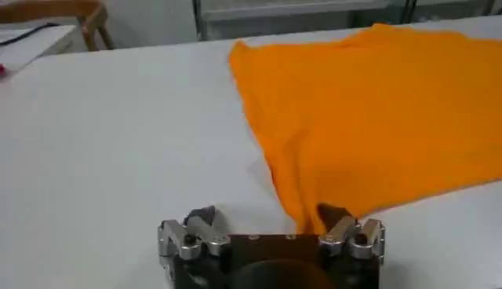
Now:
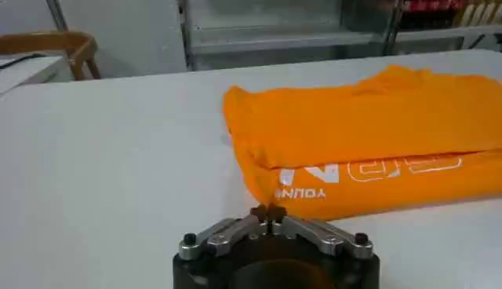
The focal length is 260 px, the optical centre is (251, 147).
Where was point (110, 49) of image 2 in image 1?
[120, 16]
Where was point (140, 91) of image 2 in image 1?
[151, 62]
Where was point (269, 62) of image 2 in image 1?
[282, 29]
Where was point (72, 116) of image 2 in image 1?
[90, 87]
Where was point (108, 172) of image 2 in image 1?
[125, 140]
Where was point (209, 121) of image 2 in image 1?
[217, 93]
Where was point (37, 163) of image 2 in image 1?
[63, 131]
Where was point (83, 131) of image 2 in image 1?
[101, 102]
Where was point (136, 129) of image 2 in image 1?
[149, 101]
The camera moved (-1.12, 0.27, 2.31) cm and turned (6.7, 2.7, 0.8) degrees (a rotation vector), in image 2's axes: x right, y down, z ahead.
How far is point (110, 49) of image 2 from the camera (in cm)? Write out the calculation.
In image 1: (120, 16)
Lens distortion: small
Corrected for the turn = (120, 16) rotated by (-6.7, -2.7, -0.8) degrees = (110, 51)
Disparity in y = 51 - 49 = 2 px, too small to triangulate
Depth by eye ≈ 159.6 cm
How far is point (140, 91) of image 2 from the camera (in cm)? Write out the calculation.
In image 1: (151, 62)
Lens distortion: small
Corrected for the turn = (151, 62) rotated by (-6.7, -2.7, -0.8) degrees = (139, 95)
Disparity in y = 95 - 91 = 4 px, too small to triangulate
Depth by eye ≈ 50.3 cm
